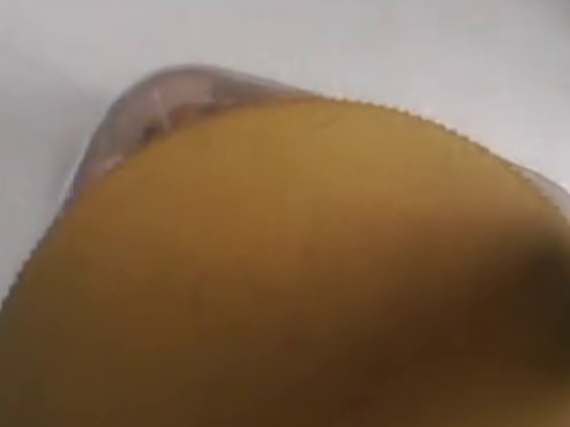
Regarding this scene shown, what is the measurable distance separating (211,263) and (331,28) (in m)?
0.180

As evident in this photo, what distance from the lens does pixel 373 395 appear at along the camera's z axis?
0.135 metres

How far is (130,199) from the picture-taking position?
0.133 meters

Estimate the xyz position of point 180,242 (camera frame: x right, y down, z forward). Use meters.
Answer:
(-0.014, 0.004, 0.133)

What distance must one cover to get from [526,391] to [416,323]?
0.018 m

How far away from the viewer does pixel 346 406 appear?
13.5cm

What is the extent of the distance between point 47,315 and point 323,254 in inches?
1.52

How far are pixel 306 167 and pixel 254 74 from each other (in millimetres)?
168

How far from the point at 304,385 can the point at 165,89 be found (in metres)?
0.176

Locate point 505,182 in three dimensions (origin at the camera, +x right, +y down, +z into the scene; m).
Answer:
(0.031, -0.004, 0.136)

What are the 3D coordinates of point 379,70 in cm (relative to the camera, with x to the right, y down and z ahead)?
(3.0, -4.5, 30.1)

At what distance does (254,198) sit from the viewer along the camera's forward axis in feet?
0.438

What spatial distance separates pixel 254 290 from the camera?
0.133 meters

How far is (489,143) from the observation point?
30.4 centimetres

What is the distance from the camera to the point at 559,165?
30.6 centimetres

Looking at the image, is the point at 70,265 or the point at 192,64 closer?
the point at 70,265

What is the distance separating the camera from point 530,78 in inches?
11.98

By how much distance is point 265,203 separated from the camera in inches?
5.27

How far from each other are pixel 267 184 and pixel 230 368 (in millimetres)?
25

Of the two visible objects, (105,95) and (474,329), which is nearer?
(474,329)
